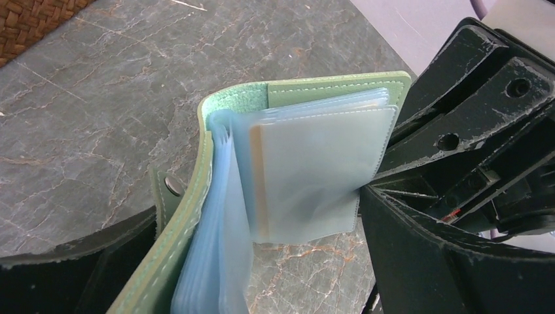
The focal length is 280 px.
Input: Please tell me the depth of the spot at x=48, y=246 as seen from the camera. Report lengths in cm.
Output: ~18.4 cm
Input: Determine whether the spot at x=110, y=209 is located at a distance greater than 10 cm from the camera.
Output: yep
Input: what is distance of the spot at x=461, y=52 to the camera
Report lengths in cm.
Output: ~13.3 cm
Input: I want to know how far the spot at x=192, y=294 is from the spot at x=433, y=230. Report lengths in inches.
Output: ~2.8 in
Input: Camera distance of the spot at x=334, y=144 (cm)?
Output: ~11.7 cm
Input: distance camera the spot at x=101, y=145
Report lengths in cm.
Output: ~22.6 cm
